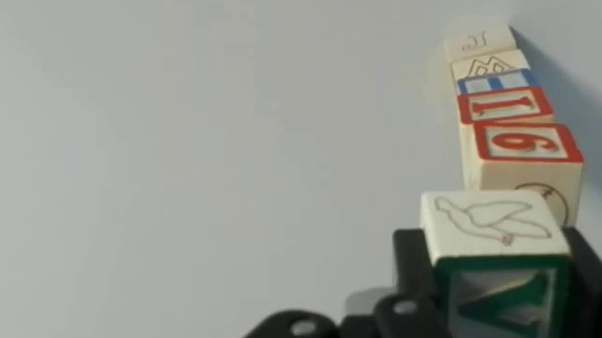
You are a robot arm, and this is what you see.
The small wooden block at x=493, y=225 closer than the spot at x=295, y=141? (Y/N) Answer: Y
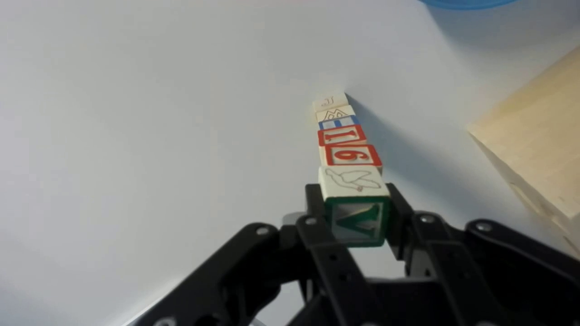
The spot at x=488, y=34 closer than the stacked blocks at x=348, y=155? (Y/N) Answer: N
